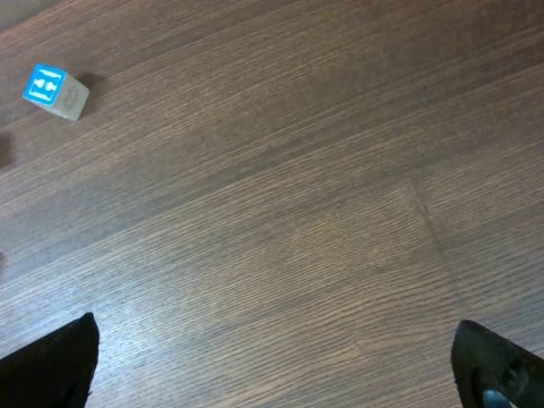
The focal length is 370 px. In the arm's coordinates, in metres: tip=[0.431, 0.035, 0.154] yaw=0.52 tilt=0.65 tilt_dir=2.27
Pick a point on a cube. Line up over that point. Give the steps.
Cube: pixel (56, 92)
Going straight down, the gripper lands at: (307, 303)
Offset right in the picture ~ -0.194 m
Offset up in the picture ~ 0.157 m
Picture right, in the arm's axes = (cos(yaw), sin(yaw)) = (cos(0.52), sin(0.52)) = (0.868, 0.497)
Picture up, in the arm's axes = (-sin(yaw), cos(yaw)) = (-0.497, 0.868)
Move = offset right * picture right + offset up * picture up = -0.194 * (0.868, 0.497) + 0.157 * (-0.497, 0.868) = (-0.246, 0.040) m
New position = tip + move = (0.431, 0.035) + (-0.246, 0.040) = (0.185, 0.075) m
Length of the move = sqrt((-0.246)**2 + 0.040**2) = 0.249 m
Lined up to begin with (within 0.02 m)? 0.249 >= 0.02, so no
